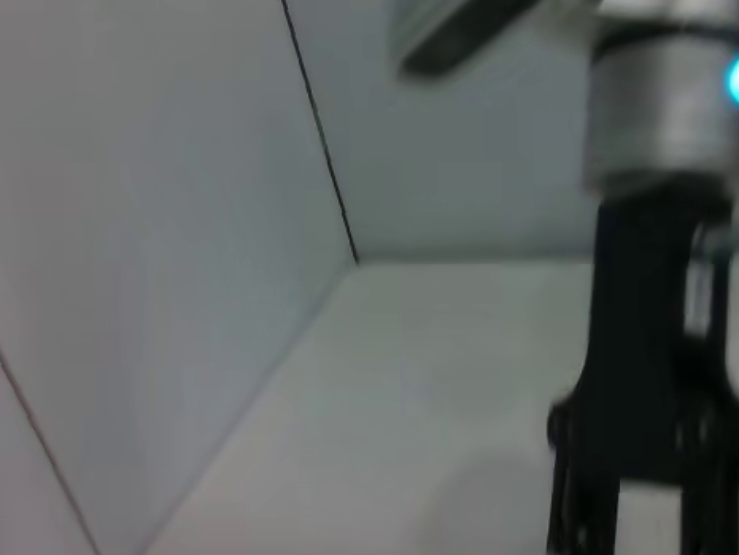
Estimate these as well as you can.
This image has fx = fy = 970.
Which one is closer to the lens, point column 193, row 476 or point column 488, row 539, in this image? Going with point column 488, row 539.
Is point column 277, row 24 nearer the camera than point column 26, row 279 is? True or false? False
Give me the range from the camera to point column 35, row 282. It's roughly 57.1 cm from the lens.
Let me know the depth of point column 474, row 174. About 82.8 cm from the camera.
what is distance of point column 450, row 535 to the camera Close to 59.6 cm.
